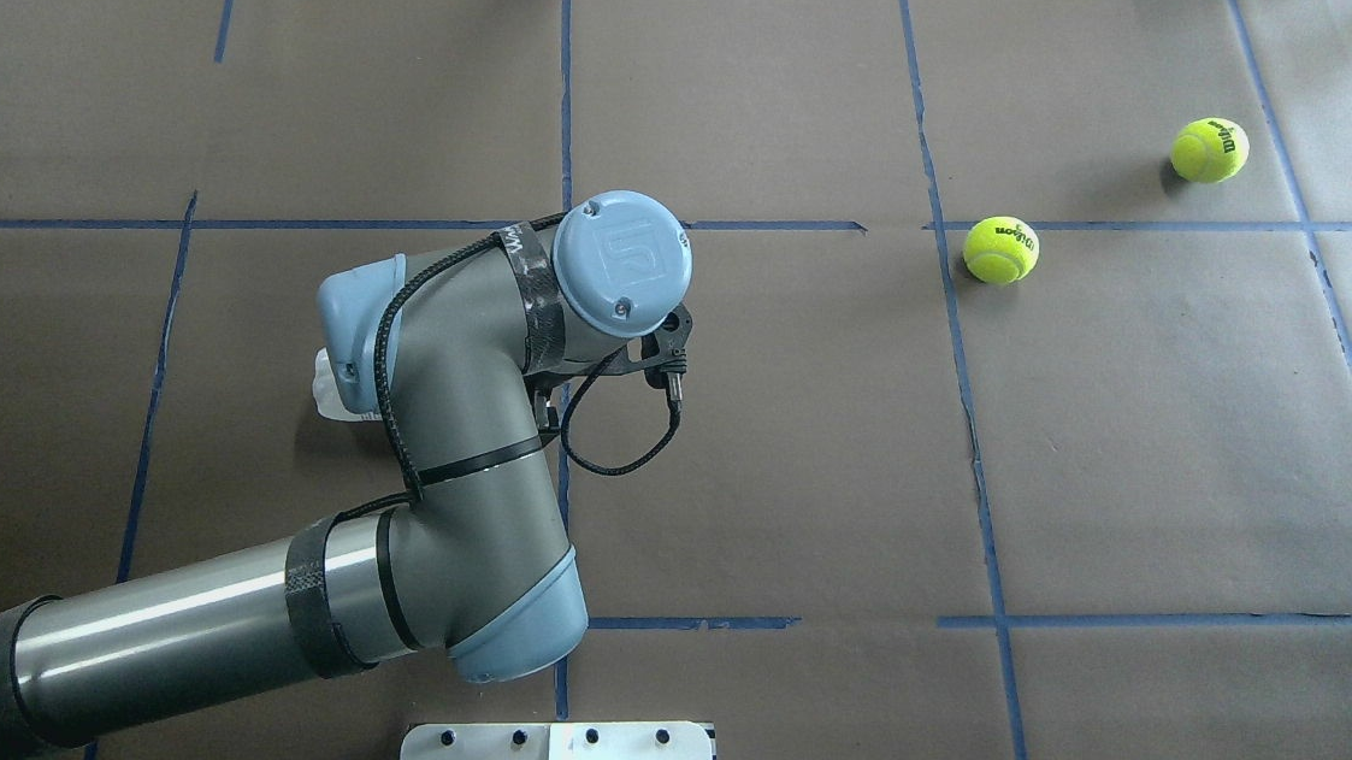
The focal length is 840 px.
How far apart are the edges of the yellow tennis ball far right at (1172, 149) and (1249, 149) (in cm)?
6.6
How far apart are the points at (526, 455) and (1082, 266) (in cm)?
73.2
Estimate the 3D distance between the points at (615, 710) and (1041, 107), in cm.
79.0
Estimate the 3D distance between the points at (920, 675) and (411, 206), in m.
0.668
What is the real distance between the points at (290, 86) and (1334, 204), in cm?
115.2
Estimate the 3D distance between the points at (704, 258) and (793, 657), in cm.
39.5
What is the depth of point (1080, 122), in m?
0.944
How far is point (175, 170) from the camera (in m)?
0.920
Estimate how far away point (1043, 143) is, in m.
0.938
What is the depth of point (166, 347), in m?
0.849
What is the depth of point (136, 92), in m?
0.950
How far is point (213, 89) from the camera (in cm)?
95.3
